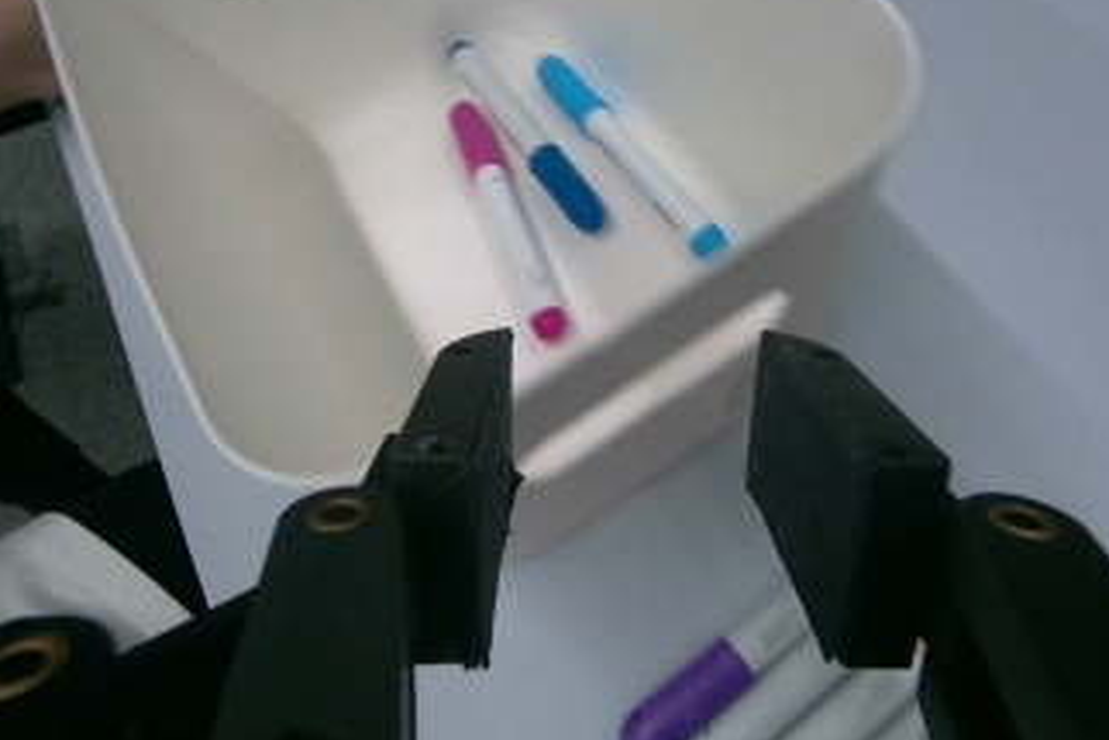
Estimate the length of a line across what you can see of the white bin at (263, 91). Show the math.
True size ≈ 17.5 cm
Opposite edges: (118, 234), (848, 234)
Size in the image = 848 - 118 = 730 px
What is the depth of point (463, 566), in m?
0.07
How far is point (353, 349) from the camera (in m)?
0.29
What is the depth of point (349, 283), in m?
0.32
